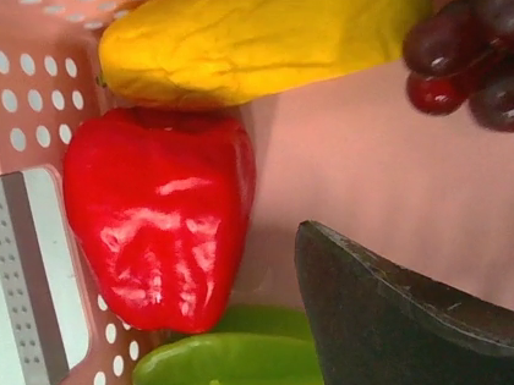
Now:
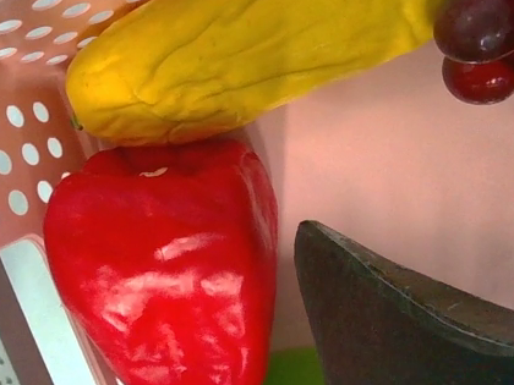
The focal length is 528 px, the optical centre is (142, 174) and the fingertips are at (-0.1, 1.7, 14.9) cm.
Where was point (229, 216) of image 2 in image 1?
[218, 172]
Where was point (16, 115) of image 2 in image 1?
[52, 65]
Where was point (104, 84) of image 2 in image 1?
[134, 49]
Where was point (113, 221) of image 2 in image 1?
[122, 162]
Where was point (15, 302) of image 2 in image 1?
[30, 217]
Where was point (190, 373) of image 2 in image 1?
[162, 300]
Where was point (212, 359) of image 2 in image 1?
[183, 289]
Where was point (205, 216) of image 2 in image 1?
[198, 167]
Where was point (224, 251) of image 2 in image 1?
[209, 197]
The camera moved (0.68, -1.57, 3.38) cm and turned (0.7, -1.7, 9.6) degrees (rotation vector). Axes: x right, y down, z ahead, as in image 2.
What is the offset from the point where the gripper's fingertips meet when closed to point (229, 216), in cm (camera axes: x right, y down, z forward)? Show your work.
Match in image 1: (218, 172)
Lens distortion: small
Corrected for the turn = (218, 172) rotated by (-0.7, 1.7, -9.6) degrees = (233, 164)
Disparity in y = 164 − 216 = -52 px
Pixels from centre = 164 − 174 = -10 px
Depth = (focal length × move down − pixels from centre × move ahead) / disparity = (528 × (-1.57) − (-10) × 3.38) / (-52) = (-828.96 − (-33.8)) / (-52) = -795.16 / (-52) = 15.3 cm
Right of the camera = (x − centre x) × depth / focal length = (229 − 142) × 15.3 / 528 = 2.5 cm
Down from the camera = (y − centre y) × depth / focal length = (216 − 174) × 15.3 / 528 = 1.2 cm
Offset = (right, down, depth) − fingertips = (2.5, 1.2, 15.3) − (-0.1, 1.7, 14.9) = (2.6, -0.5, 0.4) cm
If I closed now, would that point be between the fingertips? maybe
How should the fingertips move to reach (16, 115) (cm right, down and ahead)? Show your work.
Match in image 1: (52, 65)
Lens distortion: small
Corrected for the turn = (52, 65) rotated by (-0.7, 1.7, -9.6) degrees = (52, 87)
Disparity in x = 52 − 16 = 36 px
Pixels from centre = 52 − 142 = -90 px
Depth = (focal length × move right − pixels from centre × move ahead) / disparity = (528 × 0.68 − (-90) × 3.38) / 36 = (359.04 − (-304.2)) / 36 = 663.24 / 36 = 18.4 cm
Right of the camera = (x − centre x) × depth / focal length = (16 − 142) × 18.4 / 528 = -4.4 cm
Down from the camera = (y − centre y) × depth / focal length = (115 − 174) × 18.4 / 528 = -2.1 cm
Offset = (right, down, depth) − fingertips = (-4.4, -2.1, 18.4) − (-0.1, 1.7, 14.9) = (-4.3, -3.8, 3.5) cm
If I closed now, would that point be between the fingertips? no
